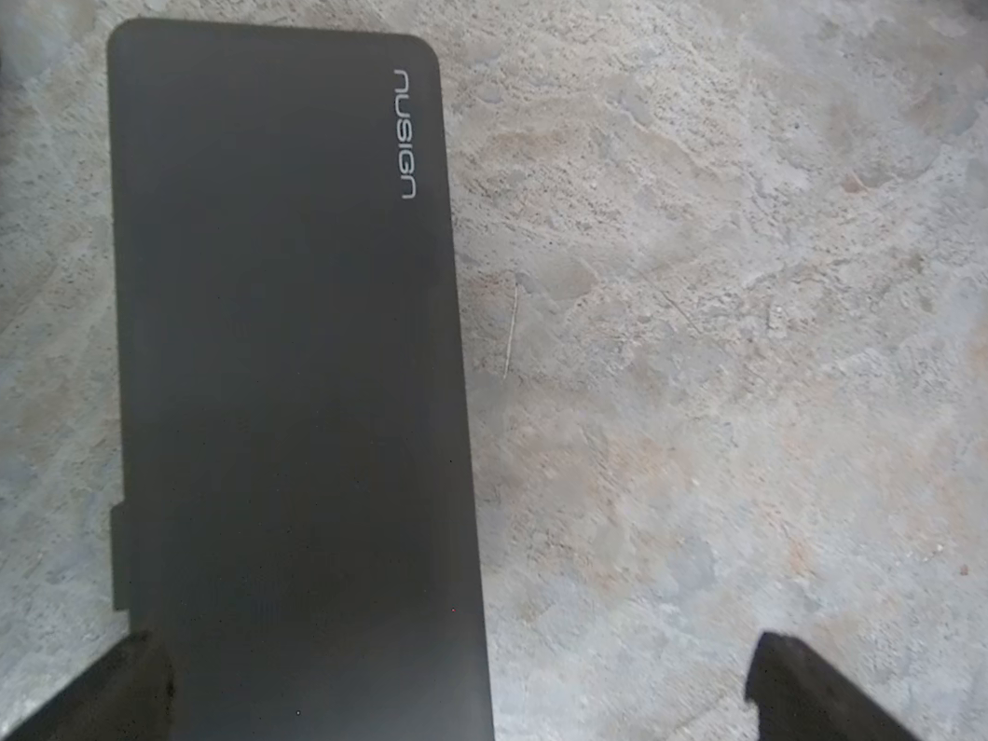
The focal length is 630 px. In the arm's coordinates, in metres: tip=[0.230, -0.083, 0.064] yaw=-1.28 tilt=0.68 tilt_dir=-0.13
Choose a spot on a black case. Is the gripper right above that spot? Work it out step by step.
Black case: pixel (294, 522)
Where the gripper would land: (417, 587)
Offset right in the image ≈ -0.025 m
Offset up in the image ≈ 0.014 m
Image right, in the arm's axes = (cos(yaw), sin(yaw)) = (cos(-1.28), sin(-1.28)) = (0.287, -0.958)
Image up, in the arm's axes = (-sin(yaw), cos(yaw)) = (0.958, 0.287)
Move = offset right × image right + offset up × image up = -0.025 × (0.287, -0.958) + 0.014 × (0.958, 0.287) = (0.006, 0.028) m
Goal = tip + move = (0.230, -0.083) + (0.006, 0.028) = (0.236, -0.055) m
Length of the move = √(0.006² + 0.028²) = 0.029 m
Lined up (within 0.02 m)? 0.029 ≥ 0.02, so no
